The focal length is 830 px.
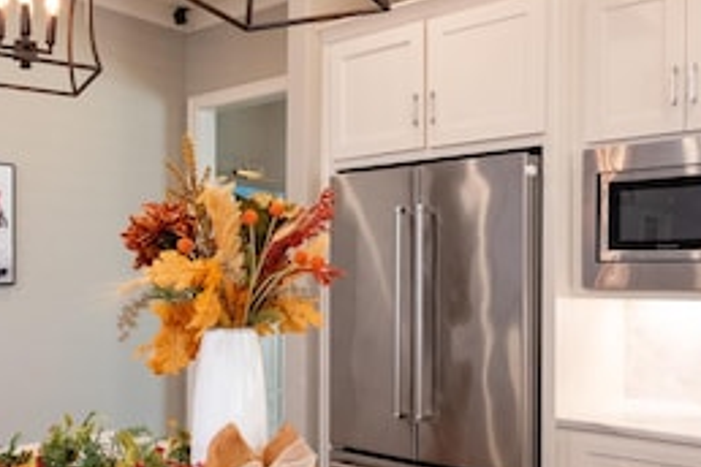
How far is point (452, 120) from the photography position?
9.88 ft

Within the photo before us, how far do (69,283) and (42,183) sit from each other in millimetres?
545

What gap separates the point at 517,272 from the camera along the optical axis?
276 centimetres

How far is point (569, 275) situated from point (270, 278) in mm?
1568

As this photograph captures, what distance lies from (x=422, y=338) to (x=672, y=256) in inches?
34.3

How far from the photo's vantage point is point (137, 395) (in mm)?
4638

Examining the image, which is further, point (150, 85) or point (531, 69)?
point (150, 85)

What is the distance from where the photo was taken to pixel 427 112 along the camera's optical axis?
10.1ft

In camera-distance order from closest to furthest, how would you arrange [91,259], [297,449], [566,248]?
[297,449] < [566,248] < [91,259]

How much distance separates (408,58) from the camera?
10.4 ft

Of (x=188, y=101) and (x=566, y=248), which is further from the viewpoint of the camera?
(x=188, y=101)

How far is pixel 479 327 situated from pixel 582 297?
1.19 ft

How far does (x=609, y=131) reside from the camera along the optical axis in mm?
2803

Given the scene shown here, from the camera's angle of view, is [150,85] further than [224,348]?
Yes

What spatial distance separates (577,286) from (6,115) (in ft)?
9.59

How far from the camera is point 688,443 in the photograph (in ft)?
8.17

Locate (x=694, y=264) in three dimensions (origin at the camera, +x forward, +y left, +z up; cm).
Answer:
(261, -107, -10)

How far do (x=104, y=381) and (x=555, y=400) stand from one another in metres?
2.69

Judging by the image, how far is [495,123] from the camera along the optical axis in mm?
2911

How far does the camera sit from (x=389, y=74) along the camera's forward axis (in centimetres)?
321

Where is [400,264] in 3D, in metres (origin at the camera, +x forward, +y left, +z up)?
(3.01, -0.18, -0.12)

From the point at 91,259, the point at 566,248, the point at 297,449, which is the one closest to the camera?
the point at 297,449

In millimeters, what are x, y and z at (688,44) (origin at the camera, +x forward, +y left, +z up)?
(2661, -1057, 582)
